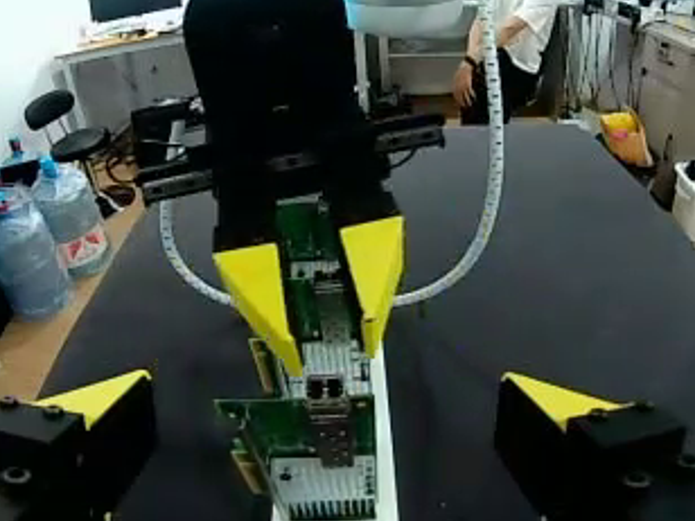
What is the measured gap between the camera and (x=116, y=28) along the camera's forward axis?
2.428 m

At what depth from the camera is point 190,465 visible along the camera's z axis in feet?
1.022

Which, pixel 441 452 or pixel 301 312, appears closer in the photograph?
pixel 301 312

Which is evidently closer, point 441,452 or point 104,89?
point 441,452

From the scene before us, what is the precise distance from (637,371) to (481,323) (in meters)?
0.148

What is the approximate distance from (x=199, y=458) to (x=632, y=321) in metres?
0.386

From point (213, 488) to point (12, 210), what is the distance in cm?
154.6

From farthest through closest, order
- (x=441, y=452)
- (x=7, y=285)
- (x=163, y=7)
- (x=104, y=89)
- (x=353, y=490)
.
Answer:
(x=104, y=89), (x=163, y=7), (x=7, y=285), (x=441, y=452), (x=353, y=490)

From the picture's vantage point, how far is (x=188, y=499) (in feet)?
0.947

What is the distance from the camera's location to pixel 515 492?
27.9 centimetres

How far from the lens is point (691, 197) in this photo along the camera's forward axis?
152.2 cm

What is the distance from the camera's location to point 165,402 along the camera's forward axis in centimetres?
35.7

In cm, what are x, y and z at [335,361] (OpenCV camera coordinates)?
(-0.7, 6.0, 27.4)

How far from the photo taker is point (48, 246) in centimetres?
146.3

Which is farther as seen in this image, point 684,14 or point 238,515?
point 684,14

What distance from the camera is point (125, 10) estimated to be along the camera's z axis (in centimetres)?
237.5

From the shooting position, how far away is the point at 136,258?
0.520 metres

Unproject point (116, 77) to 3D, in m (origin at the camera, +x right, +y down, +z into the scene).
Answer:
(-1.574, -1.214, 2.778)

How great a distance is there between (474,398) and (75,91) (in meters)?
2.926

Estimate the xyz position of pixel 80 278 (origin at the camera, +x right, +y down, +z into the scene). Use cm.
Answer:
(-106.6, 9.7, 169.2)

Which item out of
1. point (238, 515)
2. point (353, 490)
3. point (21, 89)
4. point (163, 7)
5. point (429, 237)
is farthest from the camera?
point (163, 7)

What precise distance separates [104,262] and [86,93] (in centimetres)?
153.4

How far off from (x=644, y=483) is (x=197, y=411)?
348 mm
